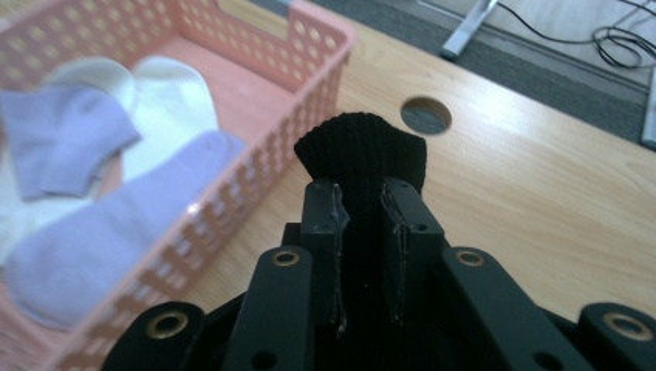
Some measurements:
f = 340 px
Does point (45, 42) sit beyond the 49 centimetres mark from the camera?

no

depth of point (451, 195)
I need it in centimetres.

27.9 centimetres

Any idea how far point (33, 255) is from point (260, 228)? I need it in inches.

5.7 inches

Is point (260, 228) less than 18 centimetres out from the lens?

no

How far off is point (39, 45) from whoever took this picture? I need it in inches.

9.9 inches

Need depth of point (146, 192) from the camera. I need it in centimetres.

25.3 centimetres

